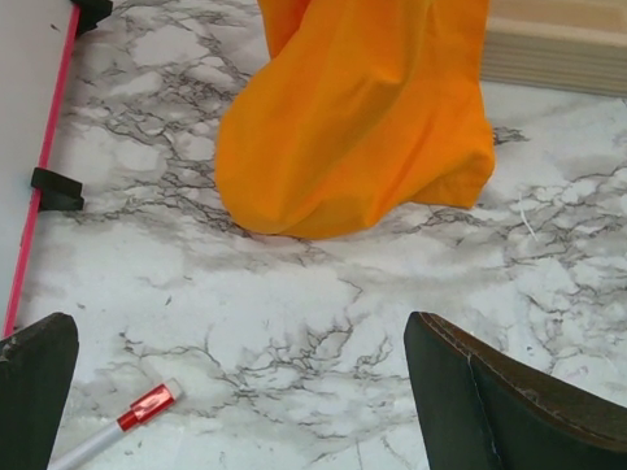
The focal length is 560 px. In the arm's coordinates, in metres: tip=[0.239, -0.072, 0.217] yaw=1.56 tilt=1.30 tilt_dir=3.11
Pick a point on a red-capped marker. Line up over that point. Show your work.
Red-capped marker: pixel (161, 397)
Going straight down, the gripper lands at: (225, 427)
Error right in the picture ≈ -0.038 m
Error up in the picture ≈ 0.016 m
Picture right, in the arm's axes = (cos(yaw), sin(yaw)) = (cos(1.56), sin(1.56)) = (0.011, 1.000)
Picture up, in the arm's axes = (-sin(yaw), cos(yaw)) = (-1.000, 0.011)
Move = error right × picture right + error up × picture up = -0.038 × (0.011, 1.000) + 0.016 × (-1.000, 0.011) = (-0.016, -0.038) m
New position = tip + move = (0.239, -0.072) + (-0.016, -0.038) = (0.223, -0.110) m
Distance to move = √((-0.016)² + (-0.038)²) = 0.041 m
Lined up before moving (within 0.02 m)? 0.041 ≥ 0.02, so no
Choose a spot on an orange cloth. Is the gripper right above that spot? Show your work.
Orange cloth: pixel (356, 130)
Going straight down, the gripper lands at: (225, 427)
Error right in the picture ≈ 0.055 m
Error up in the picture ≈ 0.121 m
Picture right, in the arm's axes = (cos(yaw), sin(yaw)) = (cos(1.56), sin(1.56)) = (0.011, 1.000)
Picture up, in the arm's axes = (-sin(yaw), cos(yaw)) = (-1.000, 0.011)
Move = error right × picture right + error up × picture up = 0.055 × (0.011, 1.000) + 0.121 × (-1.000, 0.011) = (-0.120, 0.056) m
New position = tip + move = (0.239, -0.072) + (-0.120, 0.056) = (0.119, -0.016) m
Distance to move = √((-0.120)² + 0.056²) = 0.132 m
Lined up (within 0.02 m)? 0.132 ≥ 0.02, so no
